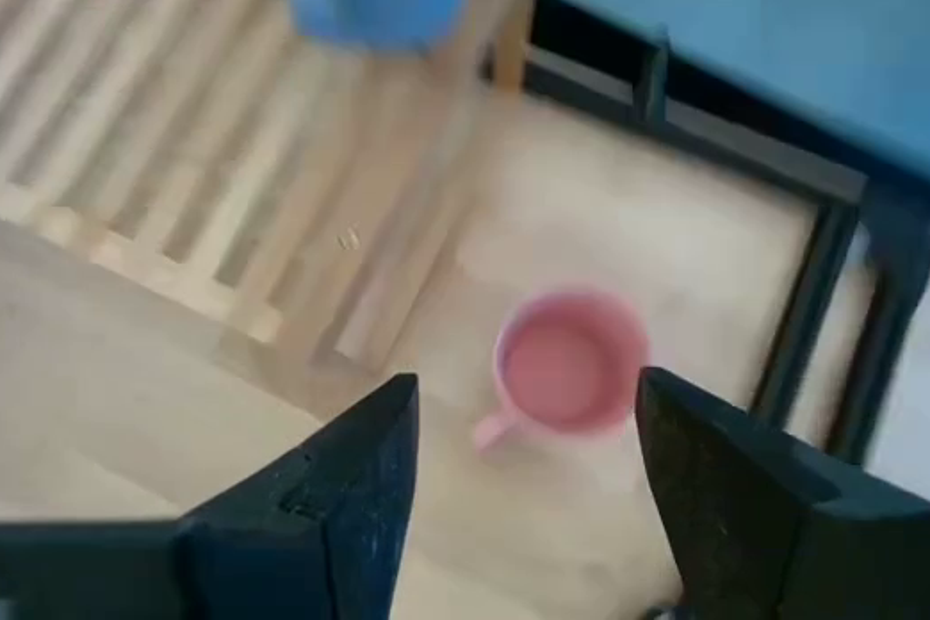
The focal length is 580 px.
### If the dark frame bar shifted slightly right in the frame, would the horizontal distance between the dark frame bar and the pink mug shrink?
no

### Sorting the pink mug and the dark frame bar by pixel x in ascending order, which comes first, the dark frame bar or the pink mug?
the pink mug

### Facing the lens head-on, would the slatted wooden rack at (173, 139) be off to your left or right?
right

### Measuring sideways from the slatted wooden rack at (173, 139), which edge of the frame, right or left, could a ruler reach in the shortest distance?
left

